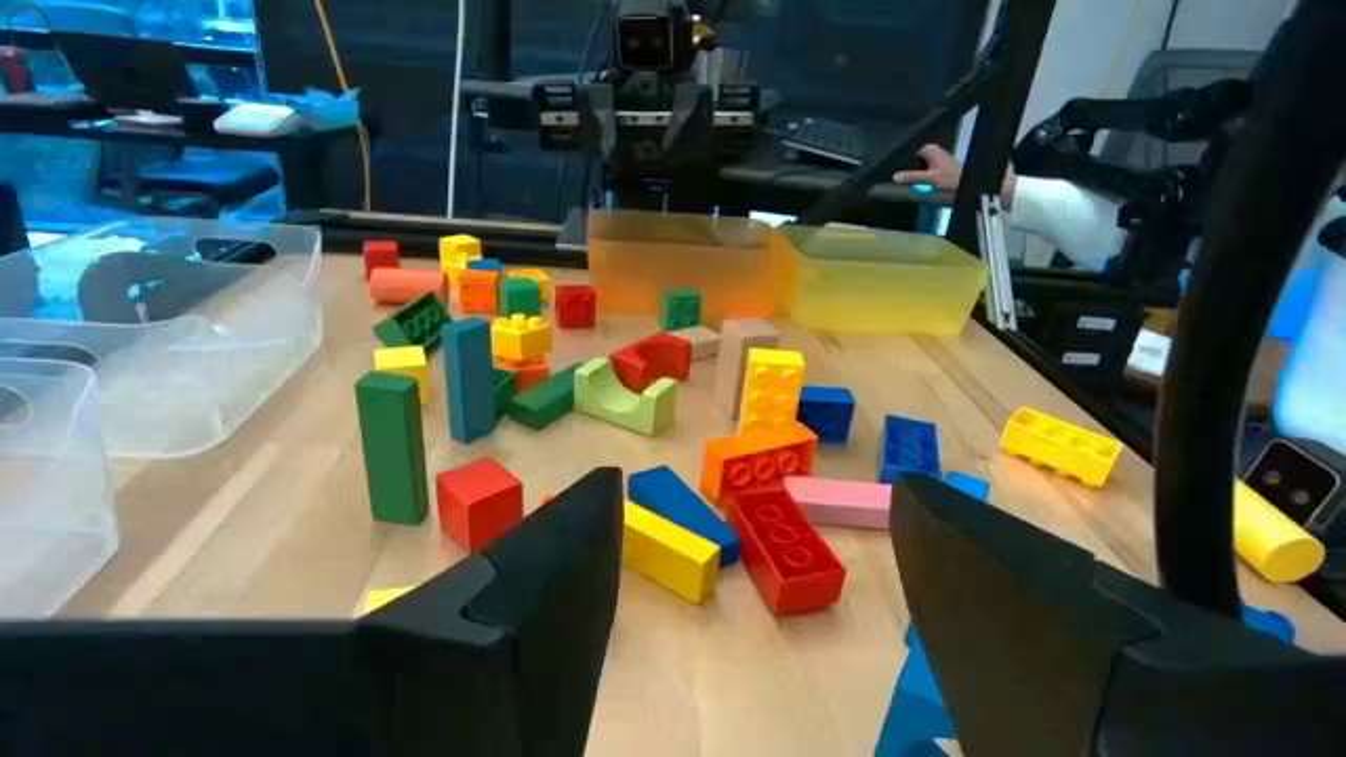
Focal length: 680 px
Prompt: Looking at the green block at (385, 390), how wide is it?
Response: about 27 millimetres

Prompt: How far from the green block at (385, 390) is the blue block at (657, 490)?
Response: about 141 millimetres

